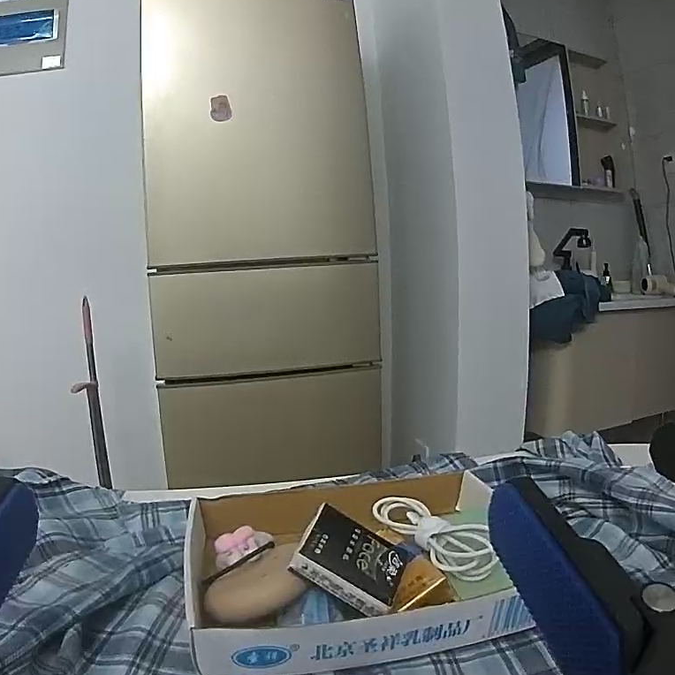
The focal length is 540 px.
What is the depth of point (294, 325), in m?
1.21
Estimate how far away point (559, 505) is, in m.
0.41
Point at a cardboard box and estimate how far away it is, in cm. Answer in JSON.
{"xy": [228, 653], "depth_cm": 24.8}
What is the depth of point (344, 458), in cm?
125.6
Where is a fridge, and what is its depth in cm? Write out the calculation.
Pixel: (257, 170)
Endpoints: (147, 217), (374, 205)
Span in pixels = √((374 − 147)² + (217 − 205)²) = 227 px
Actual span ≈ 51.0 cm
Depth = focal length × actual span ÷ span in pixels = 540 × 51.0 ÷ 227 = 121.3 cm
